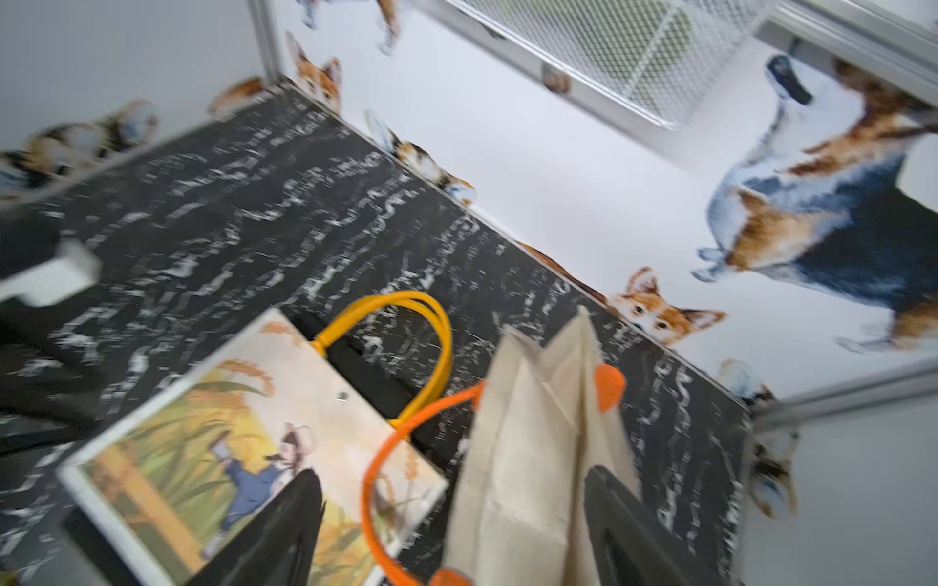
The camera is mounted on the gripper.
Input: how far the orange strap located at column 460, row 397 from gripper fingers
Output: 317 millimetres
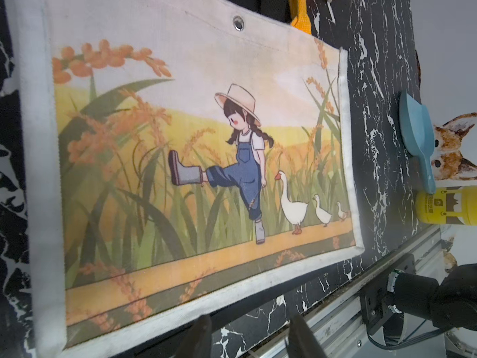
Input: how far the cloth located at column 242, row 175 from gripper fingers
Output: 136 millimetres
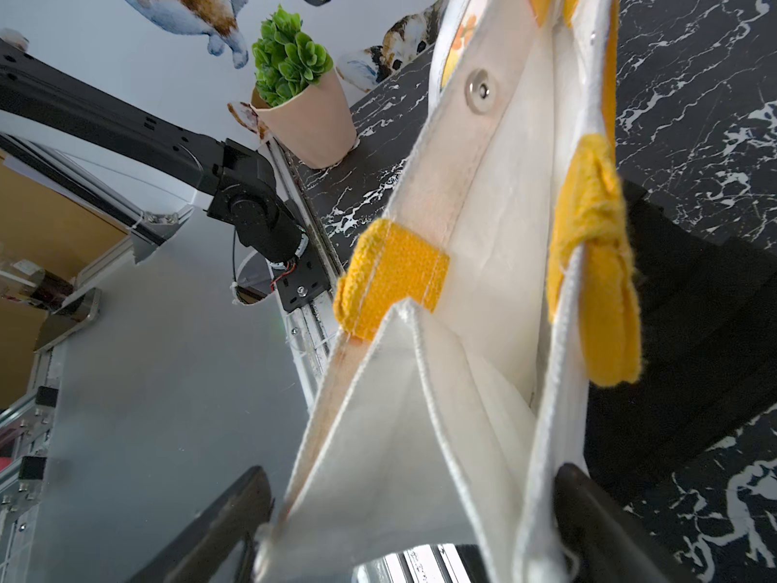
Input: how far the black cloth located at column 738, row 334 from gripper fingers
Output: 304 millimetres
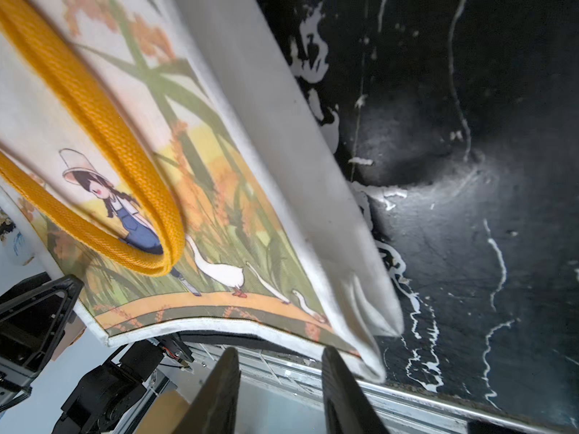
Input: how far the yellow handle from gripper fingers
Output: 146 millimetres
